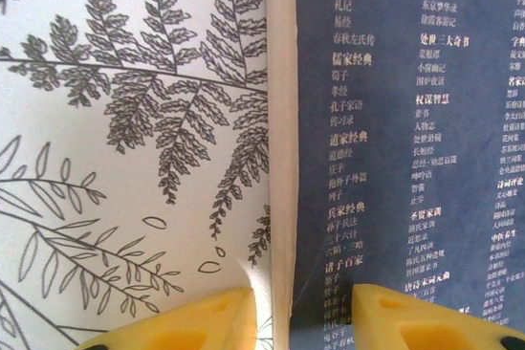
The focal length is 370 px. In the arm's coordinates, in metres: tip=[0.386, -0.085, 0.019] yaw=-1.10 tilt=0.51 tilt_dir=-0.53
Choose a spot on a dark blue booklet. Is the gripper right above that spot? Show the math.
Dark blue booklet: at (449, 47)
Where the gripper would land: (304, 301)
Error right in the picture ≈ 0.039 m
Error up in the picture ≈ 0.062 m
Picture right, in the arm's axes = (cos(yaw), sin(yaw)) = (cos(-1.10), sin(-1.10)) = (0.454, -0.891)
Picture up, in the arm's axes = (-sin(yaw), cos(yaw)) = (0.891, 0.454)
Move = error right × picture right + error up × picture up = 0.039 × (0.454, -0.891) + 0.062 × (0.891, 0.454) = (0.073, -0.007) m
Goal = tip + move = (0.386, -0.085) + (0.073, -0.007) = (0.459, -0.092) m
Length of the move = √(0.073² + (-0.007)²) = 0.073 m
Lined up (within 0.02 m)? 0.073 ≥ 0.02, so no
